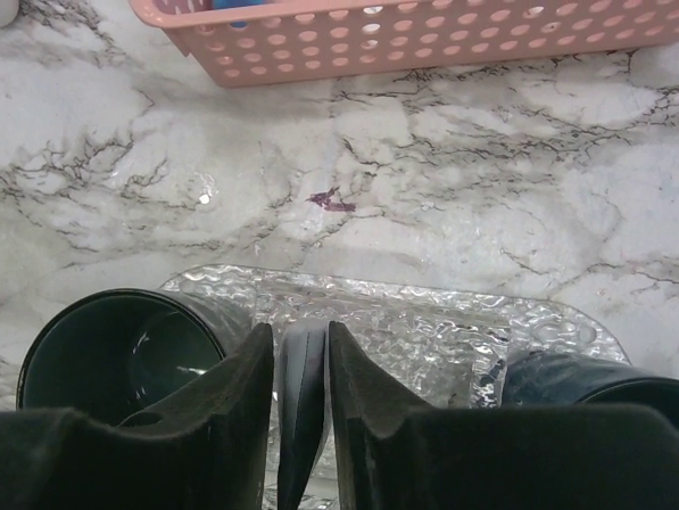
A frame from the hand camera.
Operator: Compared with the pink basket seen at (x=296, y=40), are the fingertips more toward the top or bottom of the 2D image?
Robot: bottom
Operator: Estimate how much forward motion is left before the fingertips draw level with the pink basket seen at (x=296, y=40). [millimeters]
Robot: 140 millimeters
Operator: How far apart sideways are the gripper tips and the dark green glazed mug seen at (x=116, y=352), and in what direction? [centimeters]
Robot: 10.1 centimeters to the left
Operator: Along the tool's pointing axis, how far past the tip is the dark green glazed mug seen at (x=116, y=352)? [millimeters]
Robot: 41 millimeters
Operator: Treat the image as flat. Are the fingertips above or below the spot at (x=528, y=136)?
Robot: below
